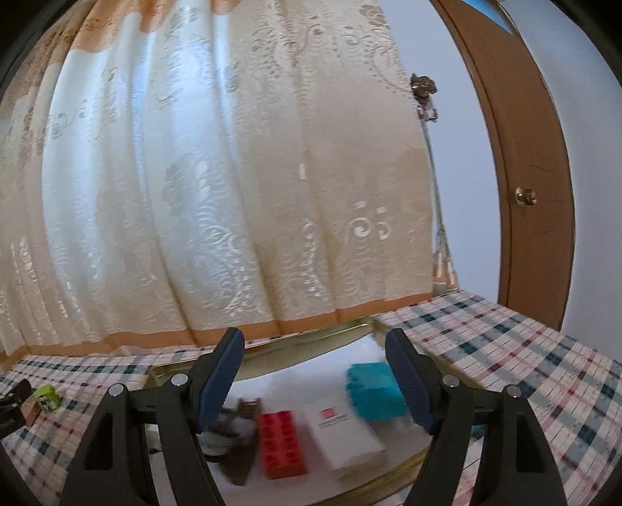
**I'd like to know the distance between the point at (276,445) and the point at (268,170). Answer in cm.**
32.9 cm

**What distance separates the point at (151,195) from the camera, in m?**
Maybe 0.288 m.

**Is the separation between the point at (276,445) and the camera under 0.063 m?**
No.

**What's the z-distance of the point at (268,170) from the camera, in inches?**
Around 12.6 in.

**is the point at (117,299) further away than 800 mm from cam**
No.

